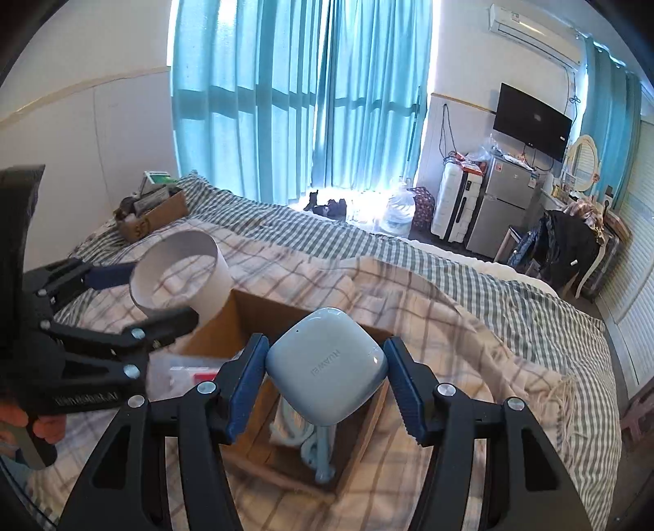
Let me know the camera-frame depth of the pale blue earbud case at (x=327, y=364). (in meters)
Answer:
About 0.10 m from the camera.
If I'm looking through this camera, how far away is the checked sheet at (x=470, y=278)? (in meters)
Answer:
0.48 m from the camera.
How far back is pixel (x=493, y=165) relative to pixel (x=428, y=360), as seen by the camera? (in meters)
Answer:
Pixel (x=493, y=165) sits 1.05 m further back.
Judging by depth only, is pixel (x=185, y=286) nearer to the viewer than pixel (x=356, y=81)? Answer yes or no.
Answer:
Yes
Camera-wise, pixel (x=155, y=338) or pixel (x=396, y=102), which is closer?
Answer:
Pixel (x=155, y=338), it seems.
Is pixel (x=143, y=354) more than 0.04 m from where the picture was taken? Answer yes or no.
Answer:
Yes
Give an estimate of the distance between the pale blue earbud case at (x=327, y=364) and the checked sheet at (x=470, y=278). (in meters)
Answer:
Looks like 0.48 m.
